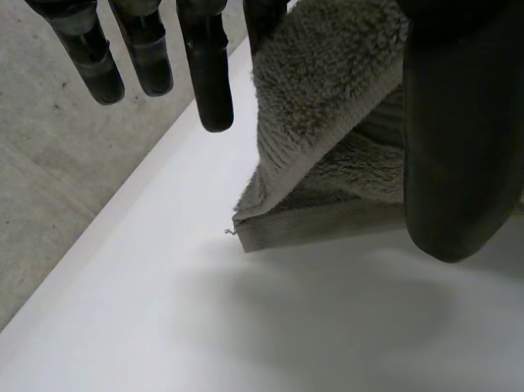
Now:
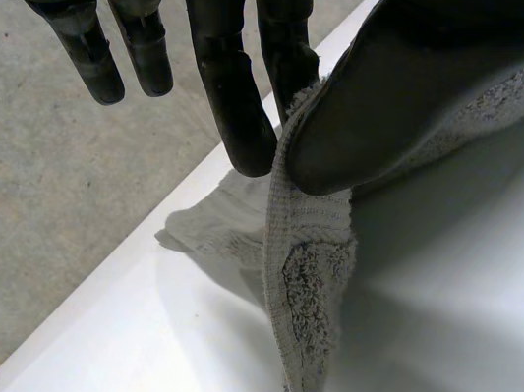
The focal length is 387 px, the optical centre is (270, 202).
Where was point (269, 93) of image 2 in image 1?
[145, 158]
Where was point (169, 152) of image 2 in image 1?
[30, 241]
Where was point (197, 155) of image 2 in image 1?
[67, 238]
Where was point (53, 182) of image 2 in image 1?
out of view
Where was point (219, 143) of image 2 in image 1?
[93, 220]
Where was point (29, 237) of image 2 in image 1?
out of view
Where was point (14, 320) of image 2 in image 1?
out of view
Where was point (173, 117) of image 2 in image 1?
[30, 199]
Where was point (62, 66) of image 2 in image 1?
out of view
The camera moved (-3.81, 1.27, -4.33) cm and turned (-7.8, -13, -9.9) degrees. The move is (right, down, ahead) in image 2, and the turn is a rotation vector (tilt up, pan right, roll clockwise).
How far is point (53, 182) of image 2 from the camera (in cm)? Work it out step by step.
Same point in image 1: out of view, so can't triangulate
Estimated depth: about 56.8 cm
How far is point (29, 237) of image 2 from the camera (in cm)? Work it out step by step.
Same point in image 1: out of view, so can't triangulate
Estimated depth: about 55.8 cm
